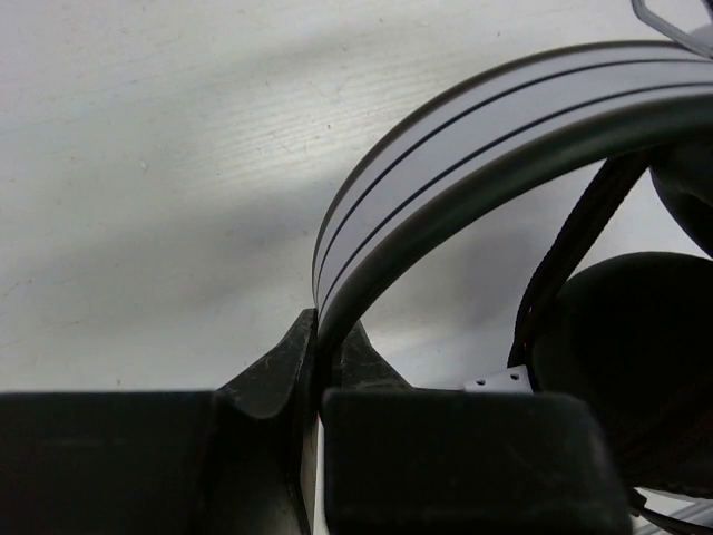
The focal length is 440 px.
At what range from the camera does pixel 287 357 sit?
10.2 cm

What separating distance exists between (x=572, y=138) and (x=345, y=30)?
0.182 meters

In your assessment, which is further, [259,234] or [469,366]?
[469,366]

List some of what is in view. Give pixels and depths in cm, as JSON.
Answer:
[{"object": "headband", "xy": [501, 123], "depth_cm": 9.4}]

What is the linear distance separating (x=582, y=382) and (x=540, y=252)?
0.116m

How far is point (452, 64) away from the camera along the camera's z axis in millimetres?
241

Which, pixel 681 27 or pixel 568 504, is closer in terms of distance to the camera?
pixel 568 504

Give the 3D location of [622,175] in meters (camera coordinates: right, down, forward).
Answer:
(0.077, -0.027, 0.122)

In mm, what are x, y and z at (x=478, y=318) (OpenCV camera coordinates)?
(82, 29, 274)

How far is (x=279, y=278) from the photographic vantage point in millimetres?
246

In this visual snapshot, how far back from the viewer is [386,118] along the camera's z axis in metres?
0.240

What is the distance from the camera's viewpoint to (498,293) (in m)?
0.273

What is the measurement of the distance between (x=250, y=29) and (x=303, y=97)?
1.64 inches

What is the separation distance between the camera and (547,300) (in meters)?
0.186

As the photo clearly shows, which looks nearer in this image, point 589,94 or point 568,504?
point 568,504

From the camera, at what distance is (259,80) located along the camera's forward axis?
22.5 cm

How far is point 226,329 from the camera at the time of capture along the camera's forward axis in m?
0.246

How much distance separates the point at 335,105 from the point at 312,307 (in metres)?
0.112
